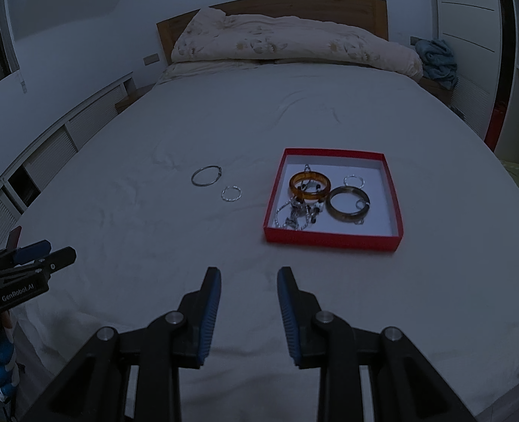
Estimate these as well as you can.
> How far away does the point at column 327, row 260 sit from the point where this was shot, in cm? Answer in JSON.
{"answer_cm": 31.4}
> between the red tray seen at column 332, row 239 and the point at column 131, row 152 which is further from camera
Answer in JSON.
{"answer": "point at column 131, row 152"}
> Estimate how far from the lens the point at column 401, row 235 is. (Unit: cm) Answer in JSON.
{"answer_cm": 28.1}
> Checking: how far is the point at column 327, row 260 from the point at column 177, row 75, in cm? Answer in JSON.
{"answer_cm": 160.2}
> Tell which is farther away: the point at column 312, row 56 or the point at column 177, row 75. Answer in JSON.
{"answer": "point at column 177, row 75"}
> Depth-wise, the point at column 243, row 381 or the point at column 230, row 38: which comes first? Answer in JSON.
{"answer": "point at column 243, row 381"}
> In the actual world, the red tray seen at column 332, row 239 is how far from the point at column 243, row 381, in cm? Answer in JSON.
{"answer_cm": 21.6}
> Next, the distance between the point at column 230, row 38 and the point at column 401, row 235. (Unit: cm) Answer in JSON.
{"answer_cm": 152.8}
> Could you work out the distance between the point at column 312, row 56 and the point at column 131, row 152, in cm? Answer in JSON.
{"answer_cm": 113.4}
